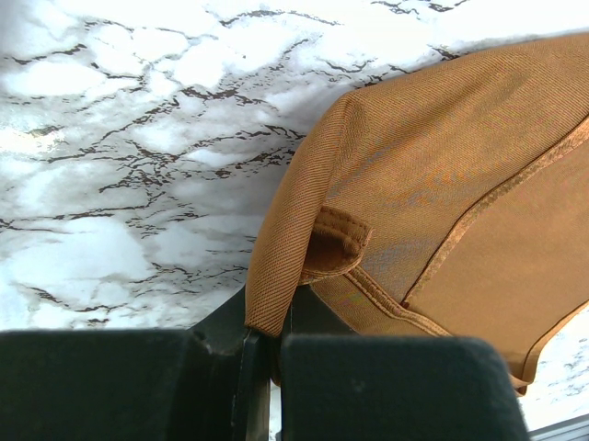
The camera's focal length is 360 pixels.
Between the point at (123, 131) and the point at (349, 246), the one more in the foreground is the point at (123, 131).
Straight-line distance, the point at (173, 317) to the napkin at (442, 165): 12.9 centimeters.
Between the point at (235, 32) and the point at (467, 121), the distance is 9.5 centimeters.
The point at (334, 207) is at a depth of 14.2 centimeters.
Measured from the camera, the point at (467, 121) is 14.2 centimeters away.
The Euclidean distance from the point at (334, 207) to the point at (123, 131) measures 7.8 centimeters.
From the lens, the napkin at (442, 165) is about 15.0 centimeters away.
